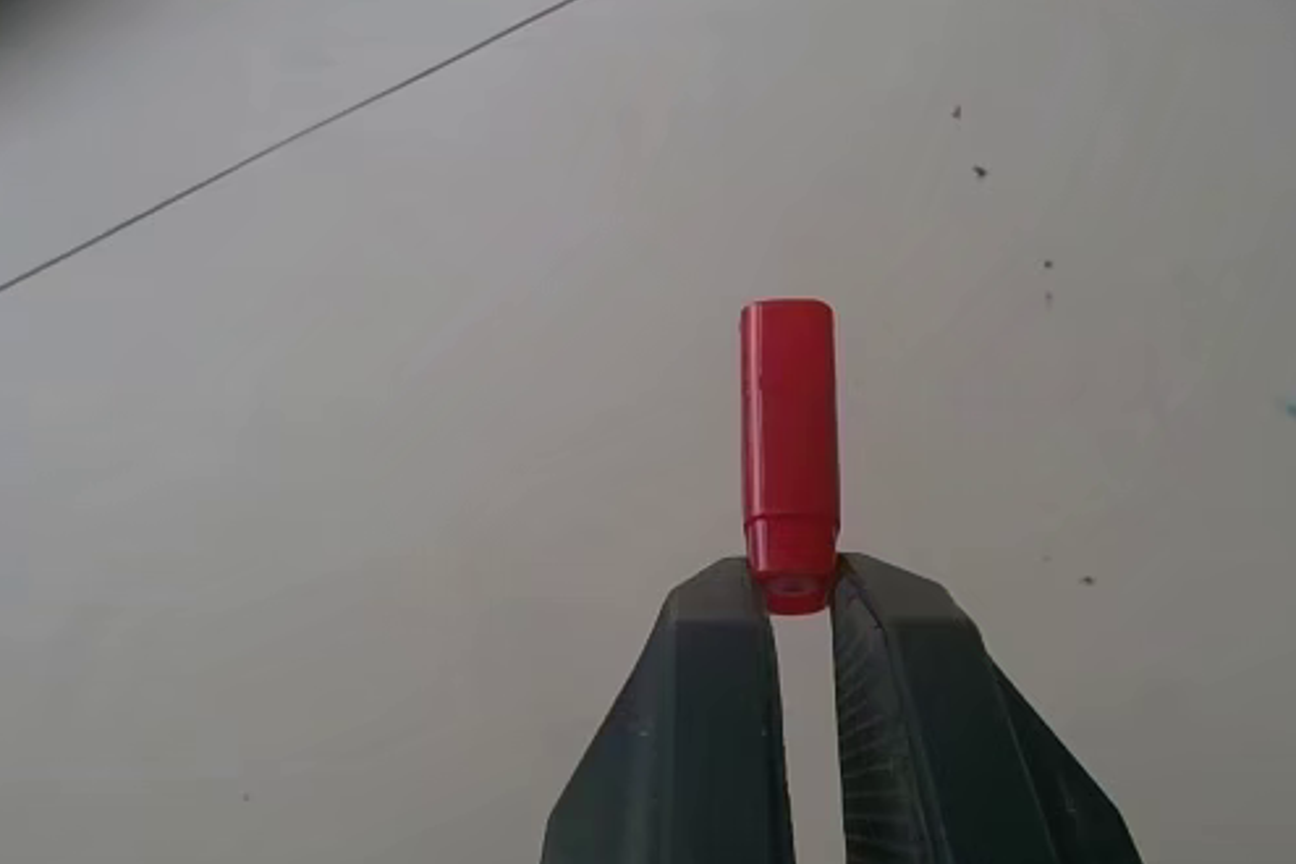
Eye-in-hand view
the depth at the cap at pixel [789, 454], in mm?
approx. 101 mm
